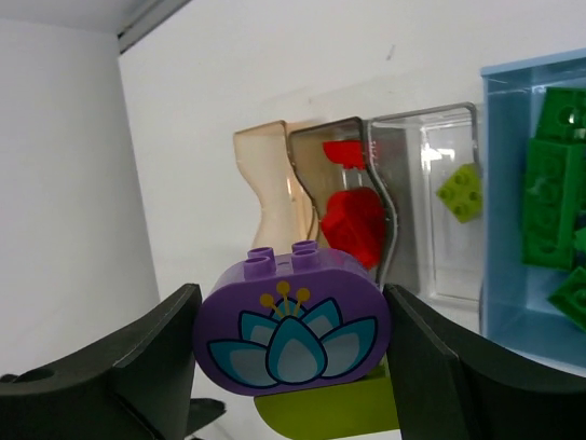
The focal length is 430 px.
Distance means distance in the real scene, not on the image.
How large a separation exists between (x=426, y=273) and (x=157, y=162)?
1.635 feet

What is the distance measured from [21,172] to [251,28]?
0.501 meters

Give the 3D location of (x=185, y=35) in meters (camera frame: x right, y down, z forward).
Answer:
(-0.146, -0.250, 0.578)

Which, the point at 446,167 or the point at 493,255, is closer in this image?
the point at 493,255

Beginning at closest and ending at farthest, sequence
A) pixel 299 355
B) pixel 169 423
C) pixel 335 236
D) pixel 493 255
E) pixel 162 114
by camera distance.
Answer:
pixel 169 423
pixel 299 355
pixel 493 255
pixel 335 236
pixel 162 114

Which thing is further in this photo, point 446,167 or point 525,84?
point 446,167

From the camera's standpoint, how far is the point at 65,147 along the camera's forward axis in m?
0.771

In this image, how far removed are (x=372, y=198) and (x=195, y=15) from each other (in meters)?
0.359

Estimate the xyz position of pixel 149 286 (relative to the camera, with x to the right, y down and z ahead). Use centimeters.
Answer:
(-29.5, 13.7, 87.5)

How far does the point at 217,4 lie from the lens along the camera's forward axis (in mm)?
517

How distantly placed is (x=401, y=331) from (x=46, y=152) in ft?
2.623

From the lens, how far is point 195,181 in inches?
24.51

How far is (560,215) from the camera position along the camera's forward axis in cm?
25.2

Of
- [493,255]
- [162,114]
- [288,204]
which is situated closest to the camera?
[493,255]

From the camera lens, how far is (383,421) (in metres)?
0.136

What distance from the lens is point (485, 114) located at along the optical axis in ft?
0.794

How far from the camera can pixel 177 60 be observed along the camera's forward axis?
0.604 meters

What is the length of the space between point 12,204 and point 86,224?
123 mm

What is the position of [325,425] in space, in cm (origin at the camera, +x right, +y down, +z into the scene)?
(1.1, 6.7, 13.6)

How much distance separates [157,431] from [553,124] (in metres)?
0.273

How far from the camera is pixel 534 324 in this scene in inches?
11.05

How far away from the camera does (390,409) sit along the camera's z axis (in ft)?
0.441

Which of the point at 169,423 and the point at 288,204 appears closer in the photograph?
the point at 169,423
